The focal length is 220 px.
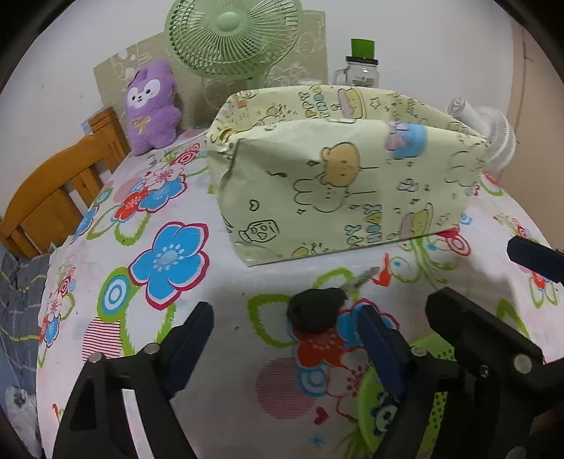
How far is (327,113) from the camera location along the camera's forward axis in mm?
208

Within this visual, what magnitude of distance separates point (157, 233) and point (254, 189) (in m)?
0.152

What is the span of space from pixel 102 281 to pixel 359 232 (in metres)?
0.244

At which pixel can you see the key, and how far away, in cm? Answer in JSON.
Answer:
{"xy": [319, 309], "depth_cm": 13.1}

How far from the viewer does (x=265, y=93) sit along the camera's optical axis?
18.5 centimetres

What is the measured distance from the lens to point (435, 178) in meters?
0.110

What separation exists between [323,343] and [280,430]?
0.196ft

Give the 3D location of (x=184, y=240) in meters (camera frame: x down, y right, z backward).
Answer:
(-0.006, -0.093, -0.188)

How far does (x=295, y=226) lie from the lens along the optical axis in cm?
12.8

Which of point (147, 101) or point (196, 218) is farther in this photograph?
point (147, 101)

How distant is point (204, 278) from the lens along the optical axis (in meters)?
0.159

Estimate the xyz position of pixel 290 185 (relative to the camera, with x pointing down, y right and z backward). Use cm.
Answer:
(-3.0, 0.3, -10.5)

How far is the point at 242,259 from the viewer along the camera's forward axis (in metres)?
0.154

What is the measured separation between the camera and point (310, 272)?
0.155 m

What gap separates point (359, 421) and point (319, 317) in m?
0.069

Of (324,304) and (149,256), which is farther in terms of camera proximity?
(149,256)

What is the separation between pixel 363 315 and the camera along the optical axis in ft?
0.322
